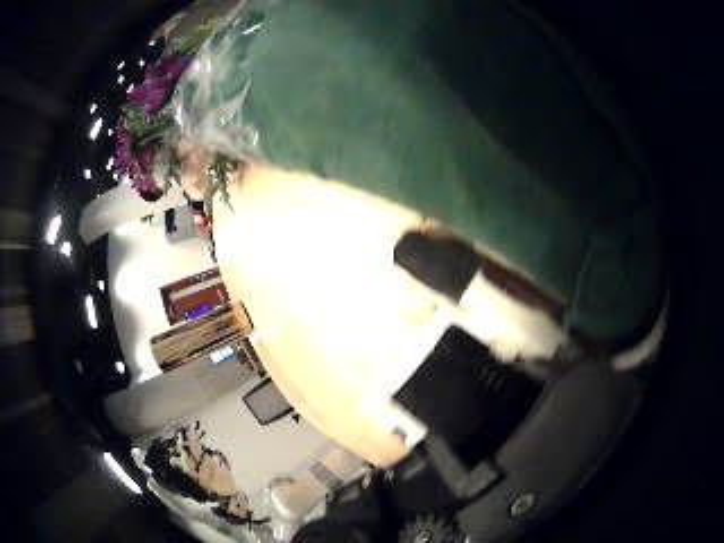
Input: Which has more distance from the camera: the spot at 358,286 or the spot at 290,410? Tell me briefly.
Output: The spot at 290,410 is farther.
Input: what's the real distance the spot at 220,367 to the spot at 290,410
No need to be exact. Tell me briefly.
Output: The distance is about 113 centimetres.
Input: What distance separates the spot at 250,256 from the camera? No need to be exact. Tell me briefly.
Output: 22 centimetres or so.
Input: In this picture, how far from the camera is the spot at 220,367? No need to be exact. Tell me briefly.
Output: 168 centimetres from the camera.
Input: How much extra depth does the spot at 263,182 have over the spot at 372,245? No need to be exact. Tell me briefly.
Output: Depth difference is 6 centimetres.
Input: If I'm looking through this camera, how far away is the spot at 236,243? No need to be exact. Tell me briefly.
Output: That's 26 centimetres.
